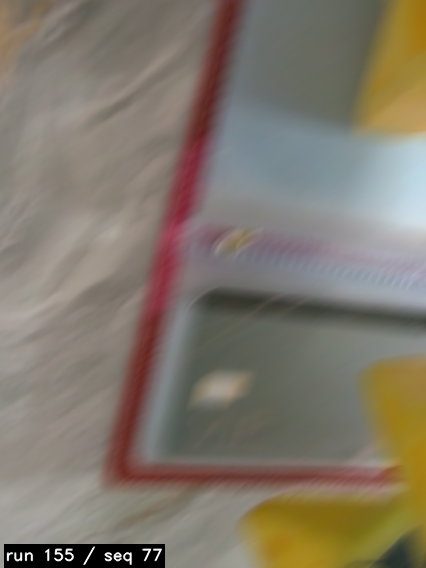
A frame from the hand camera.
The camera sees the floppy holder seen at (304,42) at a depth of 88 millimeters.
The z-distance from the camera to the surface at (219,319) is 107 millimeters.
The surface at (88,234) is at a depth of 100 millimeters.
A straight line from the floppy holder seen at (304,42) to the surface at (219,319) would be 62 millimeters long.
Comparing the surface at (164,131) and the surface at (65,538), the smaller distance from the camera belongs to the surface at (164,131).
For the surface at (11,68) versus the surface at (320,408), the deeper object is the surface at (320,408).
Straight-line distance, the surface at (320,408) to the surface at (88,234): 77 millimeters.
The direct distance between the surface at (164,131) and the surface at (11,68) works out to 30 millimeters.
